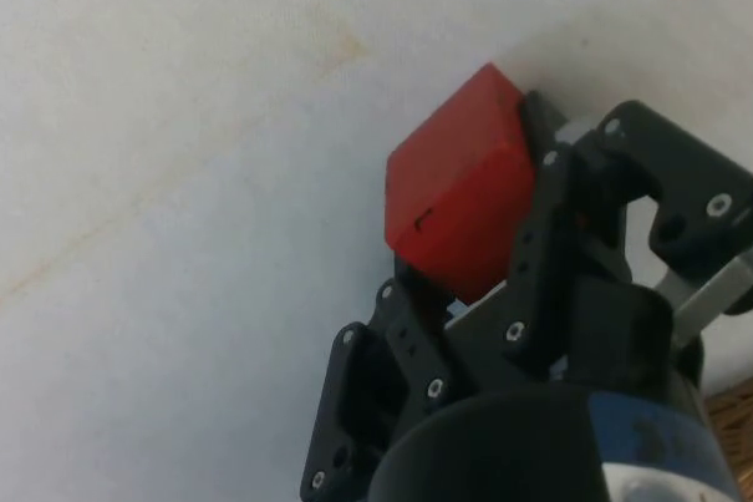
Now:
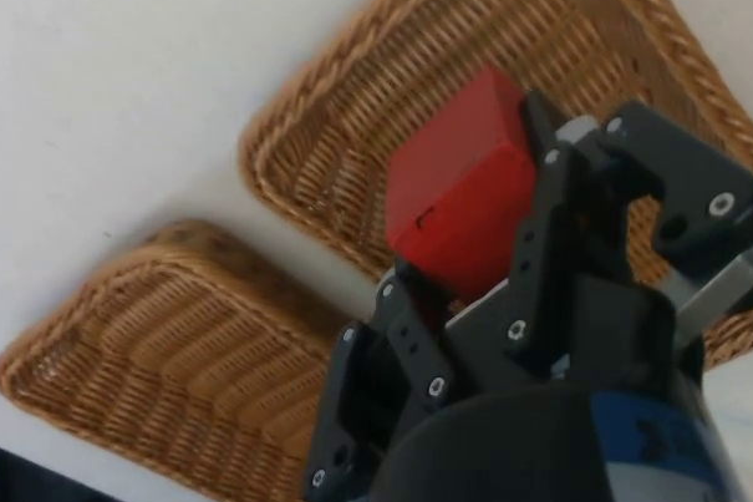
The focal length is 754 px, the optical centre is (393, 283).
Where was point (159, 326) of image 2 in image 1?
out of view
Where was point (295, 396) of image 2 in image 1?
out of view
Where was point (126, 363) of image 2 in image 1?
out of view
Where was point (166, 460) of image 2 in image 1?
out of view
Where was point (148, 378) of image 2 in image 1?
out of view
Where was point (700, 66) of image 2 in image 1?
out of view
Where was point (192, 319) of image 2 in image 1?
out of view
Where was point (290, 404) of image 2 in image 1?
out of view
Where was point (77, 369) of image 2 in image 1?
out of view
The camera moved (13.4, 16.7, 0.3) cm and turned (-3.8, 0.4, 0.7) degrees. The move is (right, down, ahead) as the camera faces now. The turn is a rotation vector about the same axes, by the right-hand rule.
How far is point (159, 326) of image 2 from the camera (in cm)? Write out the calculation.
In image 1: out of view, so can't triangulate
Depth ≈ 51.7 cm
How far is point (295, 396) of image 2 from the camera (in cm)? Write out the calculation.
In image 1: out of view, so can't triangulate
Depth ≈ 57.1 cm
